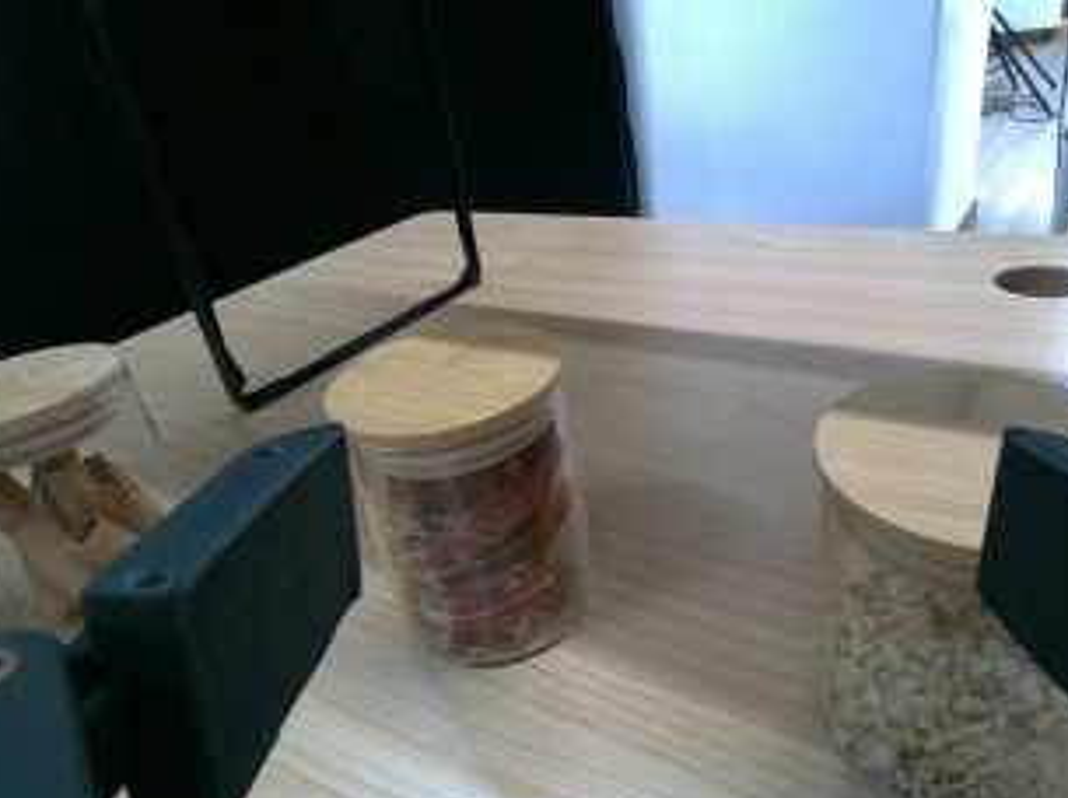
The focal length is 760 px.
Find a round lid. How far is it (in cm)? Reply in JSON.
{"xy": [446, 386], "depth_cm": 20.7}
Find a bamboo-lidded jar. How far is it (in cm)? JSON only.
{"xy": [26, 432], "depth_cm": 22.8}
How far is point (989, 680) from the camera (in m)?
0.150
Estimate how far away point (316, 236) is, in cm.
148.5
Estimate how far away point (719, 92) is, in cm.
178.3
